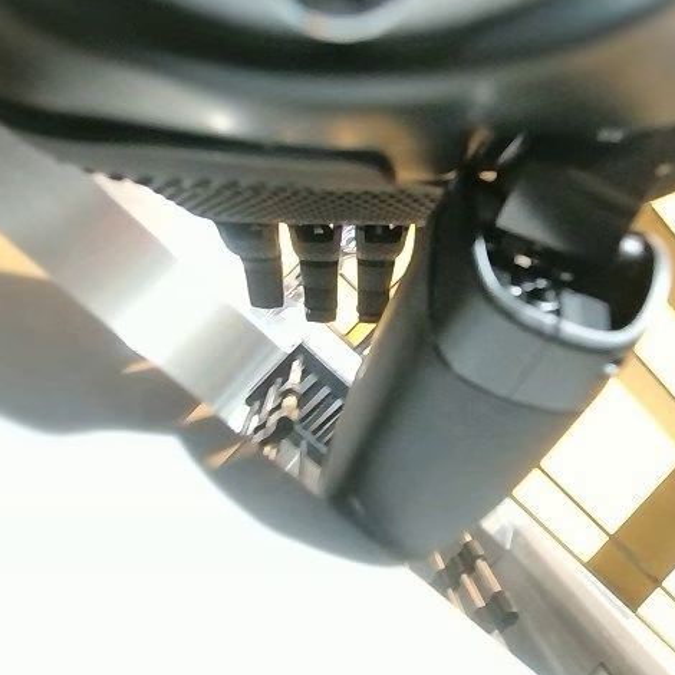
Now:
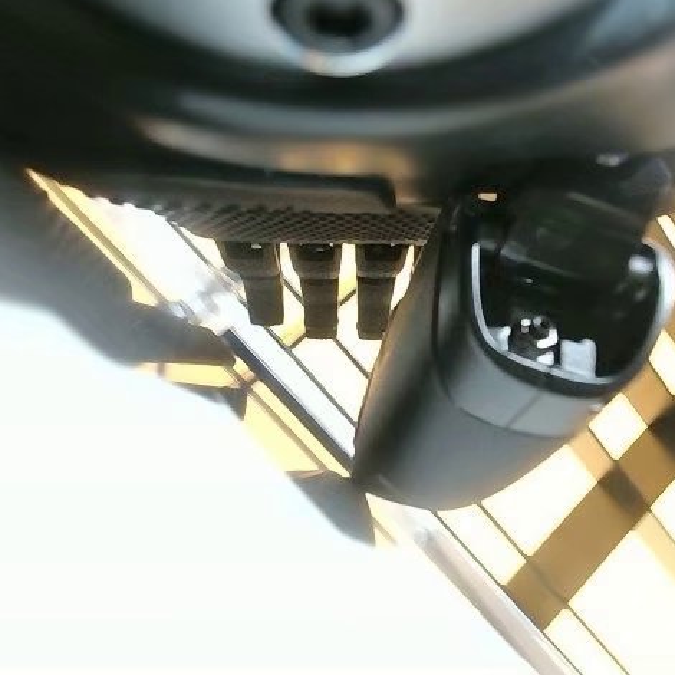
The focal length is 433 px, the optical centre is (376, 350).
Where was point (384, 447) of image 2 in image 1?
on the gripper
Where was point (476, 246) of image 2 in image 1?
moved
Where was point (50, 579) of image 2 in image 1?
out of view
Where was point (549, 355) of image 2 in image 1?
moved
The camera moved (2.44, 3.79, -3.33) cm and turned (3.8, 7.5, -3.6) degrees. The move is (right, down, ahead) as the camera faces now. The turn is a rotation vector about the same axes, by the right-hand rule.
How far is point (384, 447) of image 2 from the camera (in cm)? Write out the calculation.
In image 1: it moves with the camera, so can't triangulate
Depth ~ 8.0 cm
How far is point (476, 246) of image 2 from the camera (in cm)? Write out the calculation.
In image 1: it moved, so can't triangulate
Depth ~ 5.7 cm
